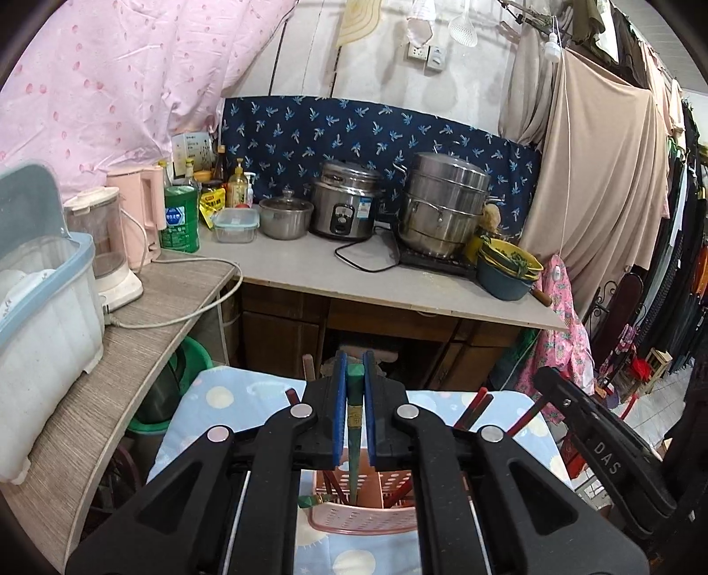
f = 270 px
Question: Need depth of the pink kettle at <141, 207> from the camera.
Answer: About 46.1 cm

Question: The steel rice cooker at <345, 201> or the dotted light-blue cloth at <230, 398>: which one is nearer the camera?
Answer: The dotted light-blue cloth

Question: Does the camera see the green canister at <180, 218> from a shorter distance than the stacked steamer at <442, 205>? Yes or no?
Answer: Yes

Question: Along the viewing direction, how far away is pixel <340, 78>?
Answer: About 94.3 cm

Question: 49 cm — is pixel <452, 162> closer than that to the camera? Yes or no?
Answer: No

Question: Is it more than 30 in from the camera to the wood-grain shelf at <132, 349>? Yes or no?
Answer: No

